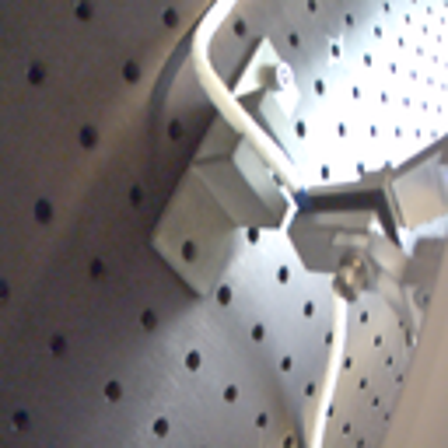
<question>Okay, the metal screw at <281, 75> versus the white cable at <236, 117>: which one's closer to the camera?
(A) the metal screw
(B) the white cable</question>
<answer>B</answer>
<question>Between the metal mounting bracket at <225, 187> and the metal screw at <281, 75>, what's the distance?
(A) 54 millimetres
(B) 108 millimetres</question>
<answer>A</answer>
